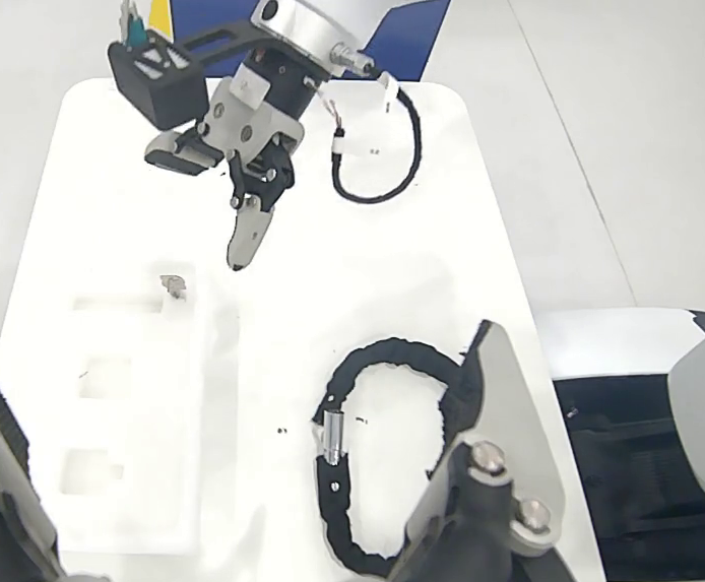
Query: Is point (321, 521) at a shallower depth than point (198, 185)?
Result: Yes.
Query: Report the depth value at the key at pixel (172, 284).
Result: Approximately 0.491 meters.
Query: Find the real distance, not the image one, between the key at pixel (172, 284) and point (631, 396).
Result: Approximately 0.819 meters.
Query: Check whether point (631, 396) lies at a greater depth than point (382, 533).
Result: Yes.
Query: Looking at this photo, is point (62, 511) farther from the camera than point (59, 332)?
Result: No.
